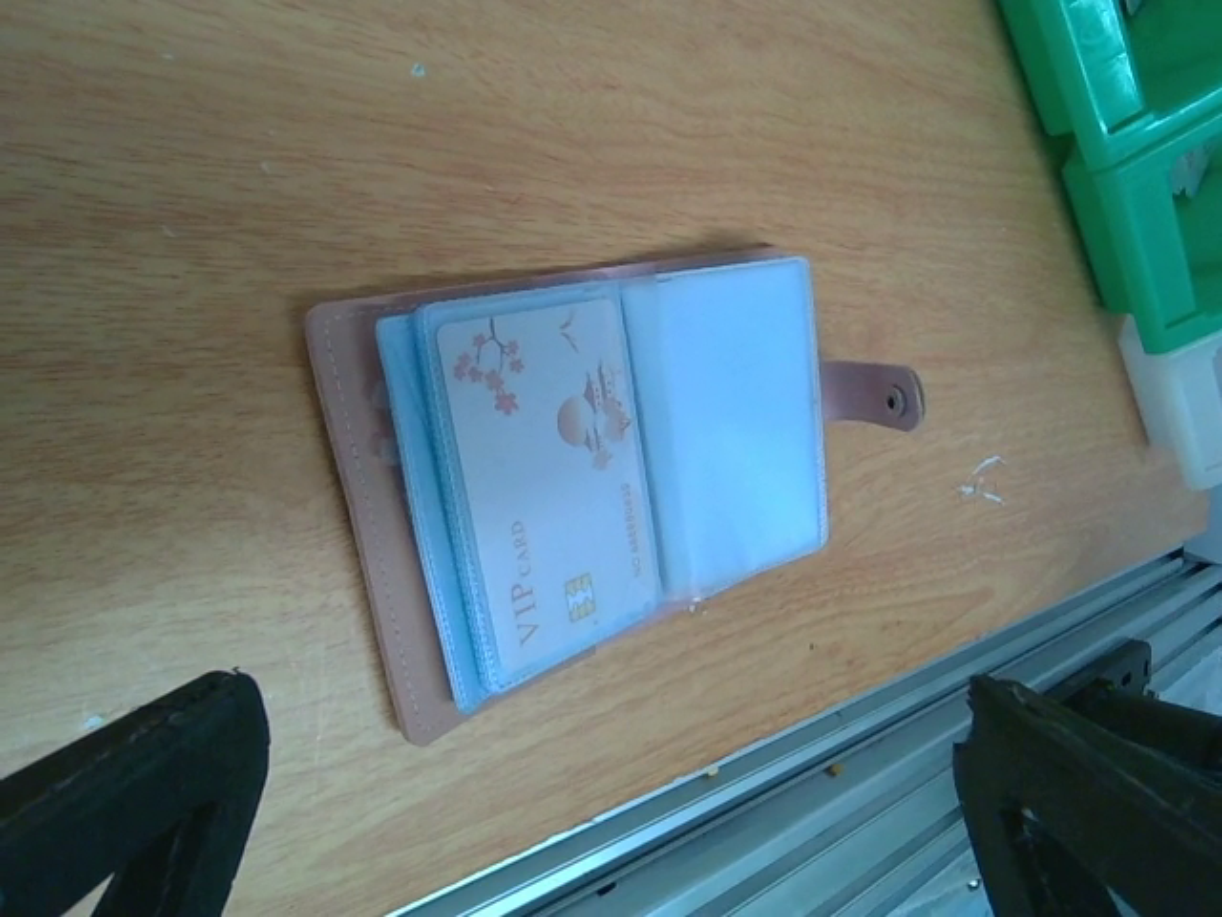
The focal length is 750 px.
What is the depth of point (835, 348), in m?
0.273
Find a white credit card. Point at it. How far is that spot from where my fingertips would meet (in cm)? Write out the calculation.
Where the fingertips would meet: pixel (610, 717), depth: about 9.5 cm
White credit card: pixel (537, 377), depth: about 18.2 cm
Ahead = object depth - fingertip depth = 18.2 - 9.5 = 8.7 cm
Right of the fingertips: about -1.7 cm
Down from the fingertips: about -5.2 cm
Total distance = sqrt(ahead^2 + right^2 + down^2) = sqrt(8.7^2 + (-1.7)^2 + (-5.2)^2) = 10.3 cm
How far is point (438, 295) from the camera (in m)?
0.175
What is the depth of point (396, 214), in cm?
17.0
